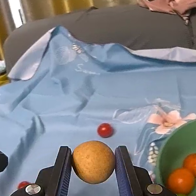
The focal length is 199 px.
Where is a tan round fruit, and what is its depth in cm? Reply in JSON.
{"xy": [93, 162], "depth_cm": 10.6}
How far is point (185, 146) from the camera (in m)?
0.300
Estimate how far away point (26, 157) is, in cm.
40.3
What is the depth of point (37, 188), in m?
0.078
